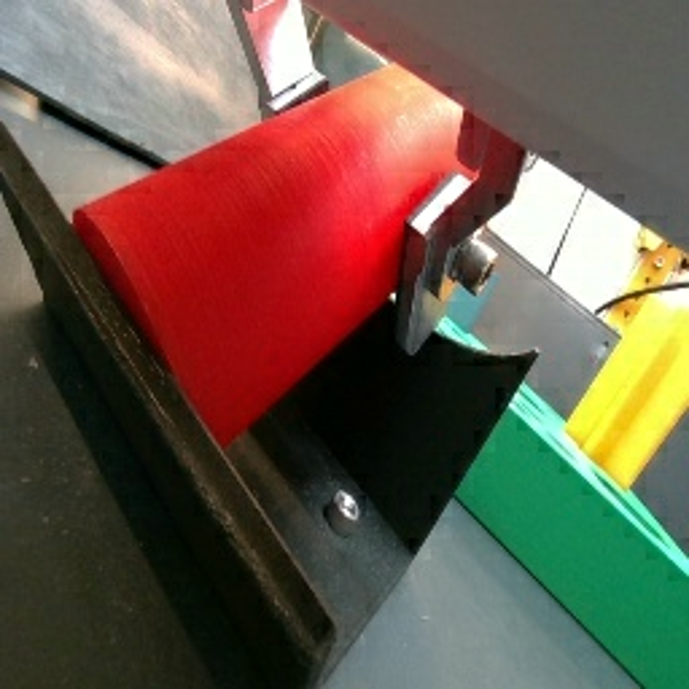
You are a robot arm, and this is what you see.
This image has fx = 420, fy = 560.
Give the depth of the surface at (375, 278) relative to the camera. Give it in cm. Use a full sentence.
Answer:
The camera sees the surface at (375, 278) at a depth of 11 cm.
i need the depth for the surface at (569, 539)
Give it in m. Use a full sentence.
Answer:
The distance from the camera to the surface at (569, 539) is 0.22 m.
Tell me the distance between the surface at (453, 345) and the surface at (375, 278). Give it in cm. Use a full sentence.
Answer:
The surface at (453, 345) and the surface at (375, 278) are 5 cm apart.
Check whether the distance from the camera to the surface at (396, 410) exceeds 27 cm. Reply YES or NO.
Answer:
NO
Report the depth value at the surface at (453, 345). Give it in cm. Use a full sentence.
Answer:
Relative to the camera, the surface at (453, 345) sits at a depth of 14 cm.
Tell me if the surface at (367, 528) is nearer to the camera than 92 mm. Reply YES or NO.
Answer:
NO
